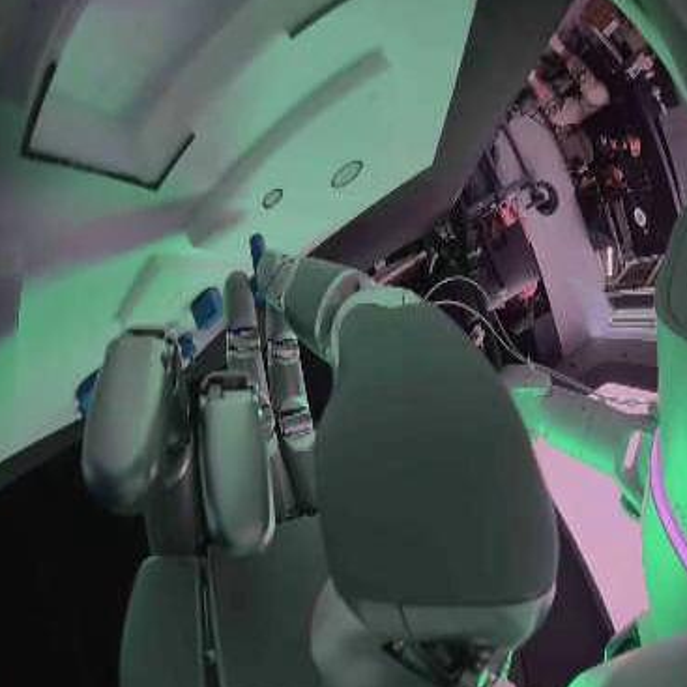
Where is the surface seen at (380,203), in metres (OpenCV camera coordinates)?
(0.039, -0.118, 0.250)

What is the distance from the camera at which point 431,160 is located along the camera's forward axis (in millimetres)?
217

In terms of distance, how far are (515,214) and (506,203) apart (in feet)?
0.43

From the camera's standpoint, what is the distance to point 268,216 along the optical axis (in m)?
0.14

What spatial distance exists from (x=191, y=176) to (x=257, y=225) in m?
0.06

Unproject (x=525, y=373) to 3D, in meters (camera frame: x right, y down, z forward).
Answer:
(0.341, 0.040, 0.404)

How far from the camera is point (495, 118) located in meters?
0.20

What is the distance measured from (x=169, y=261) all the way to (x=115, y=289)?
0.03 metres

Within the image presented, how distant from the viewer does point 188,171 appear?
7.9cm

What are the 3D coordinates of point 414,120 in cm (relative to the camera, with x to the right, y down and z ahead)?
(4.7, -11.7, 13.9)

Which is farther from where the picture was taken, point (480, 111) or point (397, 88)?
point (480, 111)

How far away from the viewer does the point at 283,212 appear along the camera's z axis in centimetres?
14.8

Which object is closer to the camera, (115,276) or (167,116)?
(167,116)

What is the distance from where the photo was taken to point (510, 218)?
1236 mm

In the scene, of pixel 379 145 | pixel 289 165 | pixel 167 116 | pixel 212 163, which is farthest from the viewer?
pixel 379 145

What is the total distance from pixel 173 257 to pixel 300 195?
7.8 cm

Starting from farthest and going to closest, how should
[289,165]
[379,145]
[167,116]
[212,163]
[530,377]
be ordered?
[530,377] > [379,145] > [289,165] > [212,163] > [167,116]

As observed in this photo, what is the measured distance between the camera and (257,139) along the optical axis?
8.6 centimetres

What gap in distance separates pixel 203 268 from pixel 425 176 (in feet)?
0.79

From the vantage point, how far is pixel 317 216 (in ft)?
0.61

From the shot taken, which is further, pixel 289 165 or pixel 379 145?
pixel 379 145

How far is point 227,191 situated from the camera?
0.333 ft

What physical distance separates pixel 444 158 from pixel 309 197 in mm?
172
